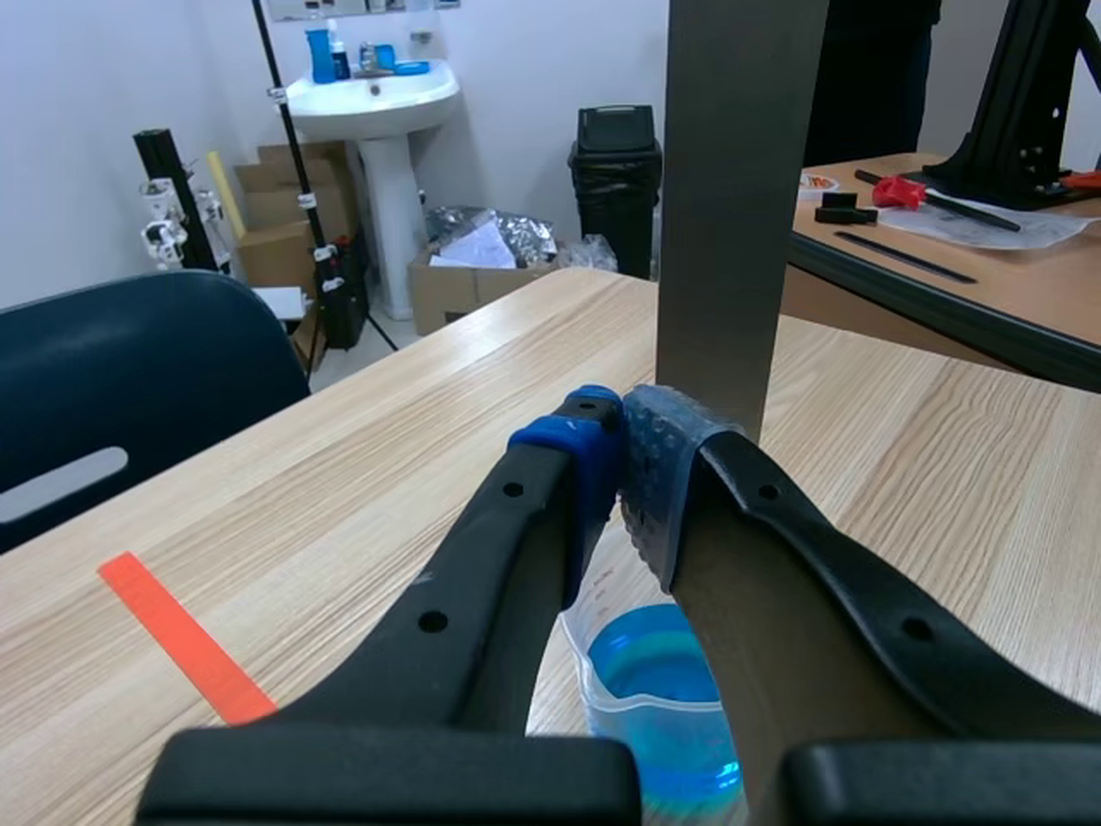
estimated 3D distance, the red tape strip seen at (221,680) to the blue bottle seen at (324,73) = 97.0 inches
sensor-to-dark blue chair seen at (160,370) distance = 24.8 inches
